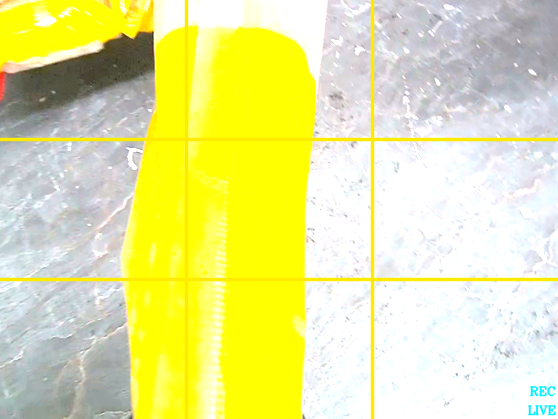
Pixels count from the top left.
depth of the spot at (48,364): 256 mm.
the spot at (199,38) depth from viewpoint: 96 mm.
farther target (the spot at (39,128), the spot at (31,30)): The spot at (39,128).
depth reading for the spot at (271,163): 86 mm.
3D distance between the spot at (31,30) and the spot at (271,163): 200 mm.
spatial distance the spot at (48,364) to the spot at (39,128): 219 mm.
